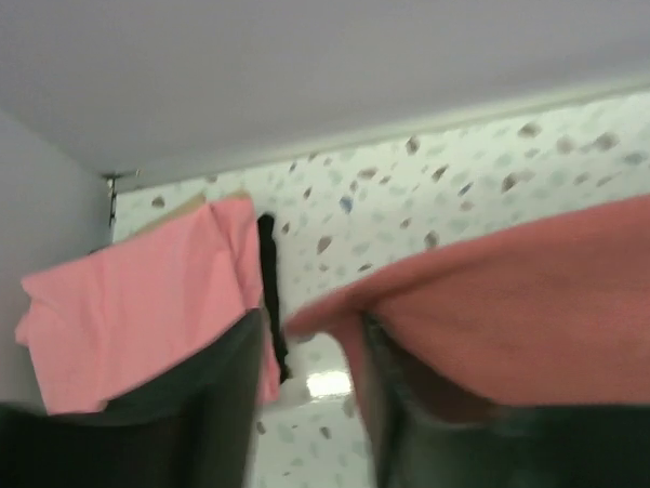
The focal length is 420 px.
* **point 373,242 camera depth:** 0.46 meters
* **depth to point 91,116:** 0.47 meters
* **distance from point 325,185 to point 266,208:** 0.07 meters
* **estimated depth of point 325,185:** 0.49 meters
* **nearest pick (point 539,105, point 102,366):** Point 102,366
